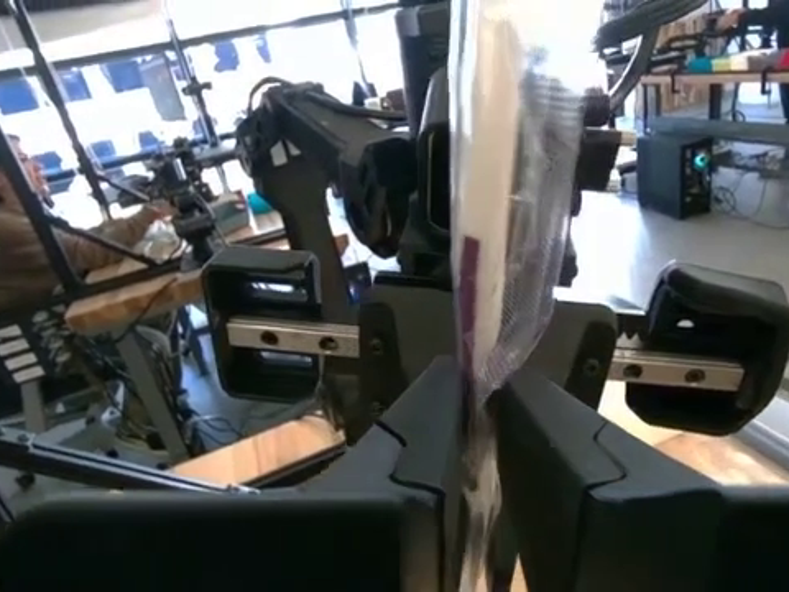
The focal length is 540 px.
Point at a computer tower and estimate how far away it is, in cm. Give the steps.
Pixel: (674, 166)
Opposite edges: (672, 215), (675, 135)
Size in the image = √((675 − 672)² + (215 − 135)²) = 80 px
True size ≈ 50.2 cm
Depth = focal length × true size / size in the image = 540 × 50.2 / 80 = 338.9 cm
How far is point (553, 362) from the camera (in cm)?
15.3
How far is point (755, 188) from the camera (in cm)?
320.9
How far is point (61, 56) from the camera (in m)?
3.47
